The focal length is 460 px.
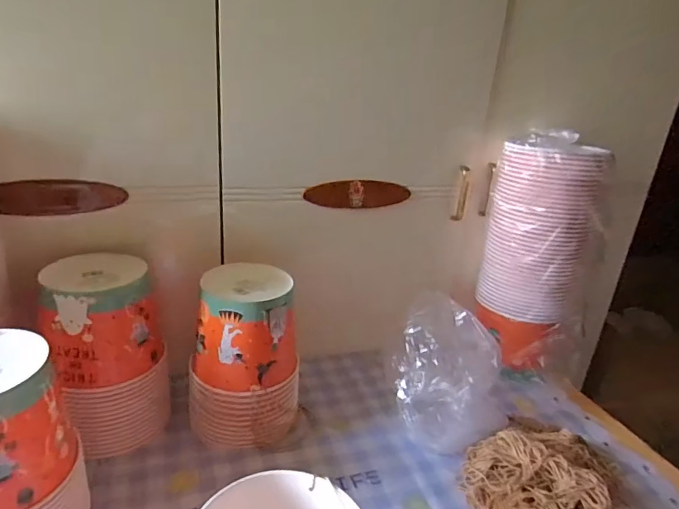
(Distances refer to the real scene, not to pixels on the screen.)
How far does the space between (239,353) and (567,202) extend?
0.56 m

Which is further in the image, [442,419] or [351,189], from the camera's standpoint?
[351,189]

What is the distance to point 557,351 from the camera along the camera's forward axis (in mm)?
840

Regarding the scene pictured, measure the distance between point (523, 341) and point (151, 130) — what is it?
887mm

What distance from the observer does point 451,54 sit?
803mm

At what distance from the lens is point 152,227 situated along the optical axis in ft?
3.62

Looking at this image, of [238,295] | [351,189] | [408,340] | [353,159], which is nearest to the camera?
[238,295]

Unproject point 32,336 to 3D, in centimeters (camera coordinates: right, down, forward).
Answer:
(-33.4, 8.9, 50.5)

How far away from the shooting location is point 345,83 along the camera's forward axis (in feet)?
2.92

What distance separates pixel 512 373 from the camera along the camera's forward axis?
0.86 meters

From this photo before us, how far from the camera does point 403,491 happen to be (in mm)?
631

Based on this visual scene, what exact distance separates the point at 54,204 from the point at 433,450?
0.64 m

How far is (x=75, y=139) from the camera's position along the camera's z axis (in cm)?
96.5

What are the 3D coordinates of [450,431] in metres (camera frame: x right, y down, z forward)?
(0.162, 0.258, 0.675)

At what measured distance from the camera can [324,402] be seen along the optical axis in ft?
2.60

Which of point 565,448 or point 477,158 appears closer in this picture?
point 565,448

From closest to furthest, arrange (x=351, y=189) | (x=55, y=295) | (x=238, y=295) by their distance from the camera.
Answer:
1. (x=55, y=295)
2. (x=238, y=295)
3. (x=351, y=189)

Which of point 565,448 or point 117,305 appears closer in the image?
point 117,305

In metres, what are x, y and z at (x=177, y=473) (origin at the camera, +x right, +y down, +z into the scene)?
(-0.221, 0.298, 0.633)

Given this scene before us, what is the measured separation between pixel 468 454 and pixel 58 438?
521 mm

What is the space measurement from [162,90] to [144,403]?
66.1cm

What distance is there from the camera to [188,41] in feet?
3.17

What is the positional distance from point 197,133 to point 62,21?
0.31 meters
